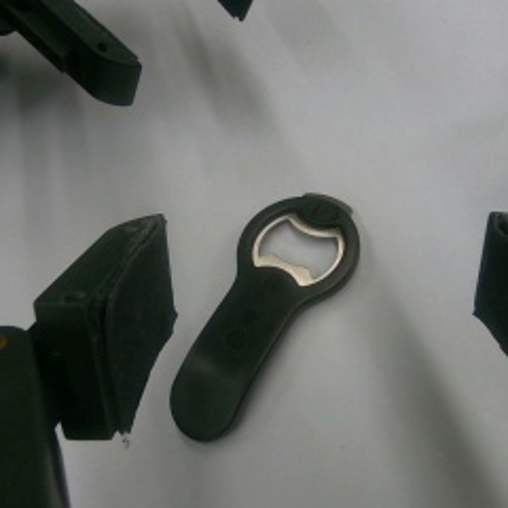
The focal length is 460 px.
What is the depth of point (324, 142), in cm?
20.4
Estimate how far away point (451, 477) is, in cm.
13.2
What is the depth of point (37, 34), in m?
0.146
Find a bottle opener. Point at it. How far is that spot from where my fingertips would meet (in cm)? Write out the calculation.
Where the fingertips would meet: at (327, 280), depth ≈ 11.2 cm
Bottle opener: at (267, 307), depth ≈ 15.9 cm
Ahead = object depth - fingertip depth = 15.9 - 11.2 = 4.7 cm
Right of the fingertips ≈ -1.7 cm
Down from the fingertips ≈ 1.2 cm
Distance = sqrt(ahead^2 + right^2 + down^2) = sqrt(4.7^2 + (-1.7)^2 + 1.2^2) = 5.1 cm
